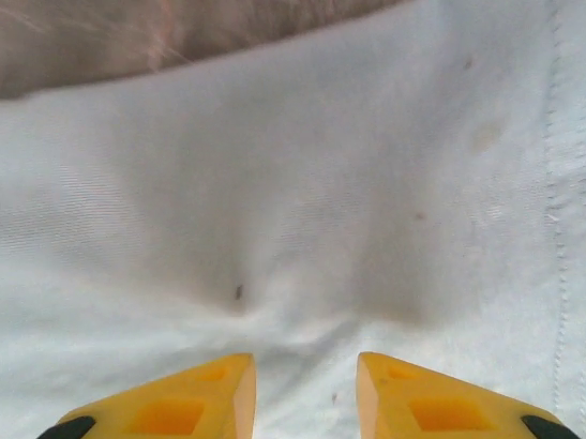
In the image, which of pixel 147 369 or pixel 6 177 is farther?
pixel 147 369

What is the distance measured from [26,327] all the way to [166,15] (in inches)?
3.80

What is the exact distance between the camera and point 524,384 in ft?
0.417

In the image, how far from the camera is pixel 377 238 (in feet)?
0.346

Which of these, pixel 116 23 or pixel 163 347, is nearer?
pixel 116 23

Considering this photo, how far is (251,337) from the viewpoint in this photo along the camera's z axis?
12.1 cm

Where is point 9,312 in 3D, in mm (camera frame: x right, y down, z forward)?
(-80, 26, 120)

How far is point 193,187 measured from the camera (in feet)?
0.332

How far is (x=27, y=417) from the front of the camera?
14.0 centimetres

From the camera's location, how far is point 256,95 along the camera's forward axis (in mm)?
91

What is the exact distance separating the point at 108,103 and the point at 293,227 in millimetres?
51

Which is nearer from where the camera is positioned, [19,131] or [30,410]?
[19,131]

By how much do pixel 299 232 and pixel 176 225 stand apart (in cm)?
3.1

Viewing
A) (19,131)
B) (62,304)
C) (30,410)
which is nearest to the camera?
(19,131)

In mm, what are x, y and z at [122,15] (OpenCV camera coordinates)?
(-34, -41, 85)

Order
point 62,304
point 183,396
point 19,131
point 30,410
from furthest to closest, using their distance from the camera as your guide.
point 30,410
point 62,304
point 19,131
point 183,396

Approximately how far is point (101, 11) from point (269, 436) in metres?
0.132

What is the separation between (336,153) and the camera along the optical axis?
0.096 metres

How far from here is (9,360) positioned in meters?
0.128

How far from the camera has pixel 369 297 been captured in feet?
0.373

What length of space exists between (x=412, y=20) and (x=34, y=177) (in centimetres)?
9.3

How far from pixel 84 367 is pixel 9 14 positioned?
3.83 inches

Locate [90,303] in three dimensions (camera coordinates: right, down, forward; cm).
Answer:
(-5.6, 2.3, 11.8)
